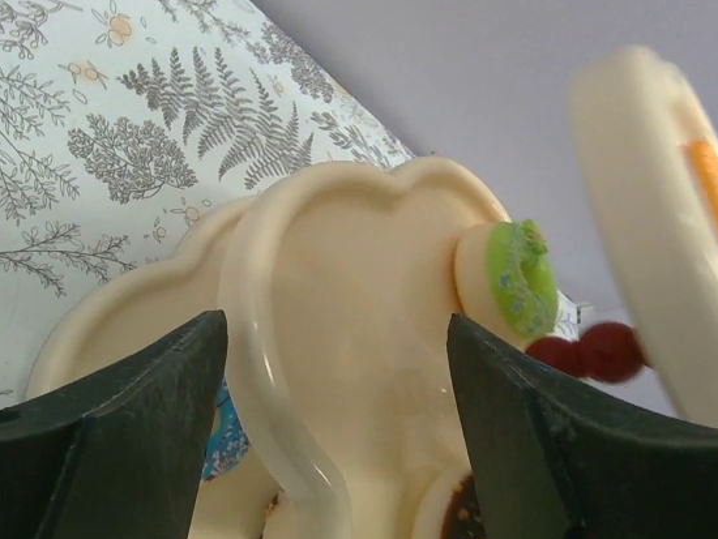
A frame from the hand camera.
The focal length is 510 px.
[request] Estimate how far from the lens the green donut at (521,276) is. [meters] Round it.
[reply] 0.24 meters
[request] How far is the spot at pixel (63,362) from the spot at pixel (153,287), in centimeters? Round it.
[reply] 6 centimeters
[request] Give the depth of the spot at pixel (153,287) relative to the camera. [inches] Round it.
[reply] 11 inches
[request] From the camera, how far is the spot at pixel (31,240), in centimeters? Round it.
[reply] 24 centimeters
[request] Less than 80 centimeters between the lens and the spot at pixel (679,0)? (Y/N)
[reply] Y
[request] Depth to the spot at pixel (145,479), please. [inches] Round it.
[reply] 4 inches
